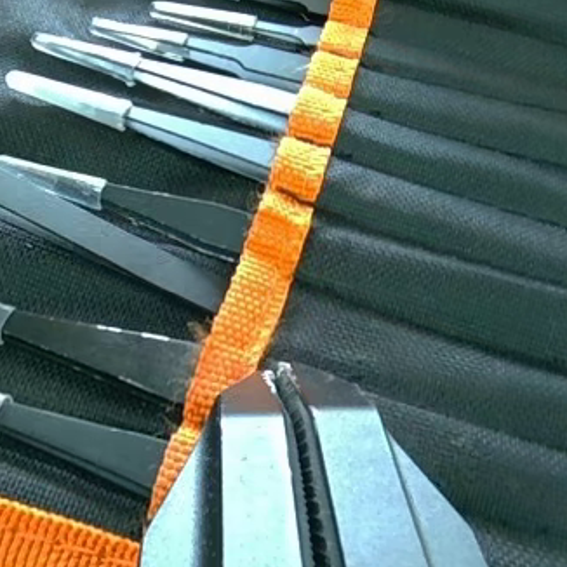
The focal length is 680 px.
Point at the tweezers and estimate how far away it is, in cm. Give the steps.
Location: (237, 152)
Opposite edges: (7, 75), (273, 163)
Apparent size = √((273 − 7)² + (163 − 75)²) = 280 px
Physical size ≈ 5.8 cm
Depth = focal length × physical size ÷ apparent size = 680 × 5.8 ÷ 280 = 14.1 cm
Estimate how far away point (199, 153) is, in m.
0.133
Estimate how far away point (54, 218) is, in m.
0.123
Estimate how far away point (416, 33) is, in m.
0.154
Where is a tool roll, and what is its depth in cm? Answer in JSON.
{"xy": [458, 247], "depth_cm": 12.3}
